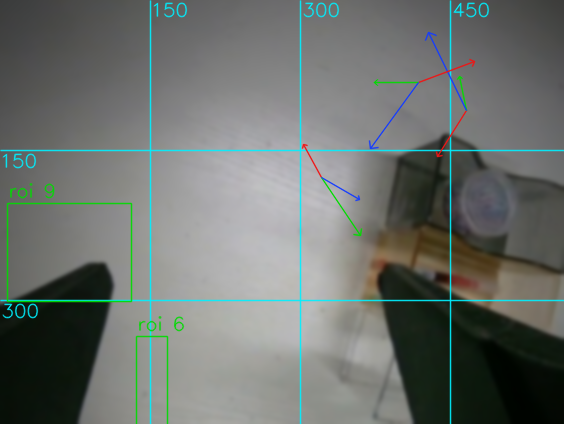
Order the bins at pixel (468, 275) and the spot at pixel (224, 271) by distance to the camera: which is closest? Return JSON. {"estimate": "spot at pixel (224, 271)"}
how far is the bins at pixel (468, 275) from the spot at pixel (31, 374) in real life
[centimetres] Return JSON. {"estimate_cm": 43.4}
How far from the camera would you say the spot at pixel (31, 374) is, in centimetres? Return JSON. {"estimate_cm": 9.6}
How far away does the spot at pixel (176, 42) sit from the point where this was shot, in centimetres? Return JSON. {"estimate_cm": 36.1}
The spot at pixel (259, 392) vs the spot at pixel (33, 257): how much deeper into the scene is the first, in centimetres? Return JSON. {"estimate_cm": 6.0}
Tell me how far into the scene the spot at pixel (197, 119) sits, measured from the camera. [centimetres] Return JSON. {"estimate_cm": 36.6}
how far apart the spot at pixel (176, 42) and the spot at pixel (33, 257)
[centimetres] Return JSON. {"estimate_cm": 19.9}
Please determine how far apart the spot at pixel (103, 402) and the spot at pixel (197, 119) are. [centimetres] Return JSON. {"estimate_cm": 23.1}
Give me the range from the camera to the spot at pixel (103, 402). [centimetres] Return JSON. {"estimate_cm": 33.3}
